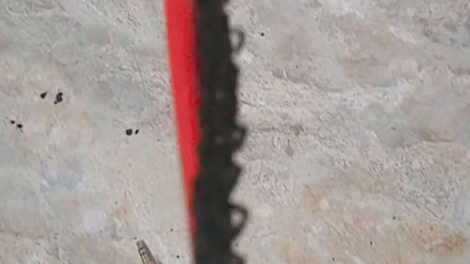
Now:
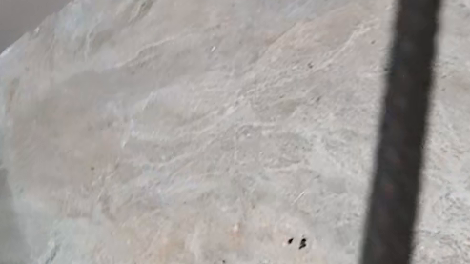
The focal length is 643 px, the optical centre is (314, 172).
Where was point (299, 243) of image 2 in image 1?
[55, 97]
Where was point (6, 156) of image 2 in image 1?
out of view
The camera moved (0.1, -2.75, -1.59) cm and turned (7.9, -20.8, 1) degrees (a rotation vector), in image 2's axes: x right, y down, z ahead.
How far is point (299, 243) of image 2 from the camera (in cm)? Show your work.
Match in image 1: (55, 97)
Lens distortion: small, but non-square pixels can throw off triangulation
Estimated depth ≈ 41.0 cm
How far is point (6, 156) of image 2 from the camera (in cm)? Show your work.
Match in image 1: out of view, so can't triangulate
Estimated depth ≈ 53.2 cm
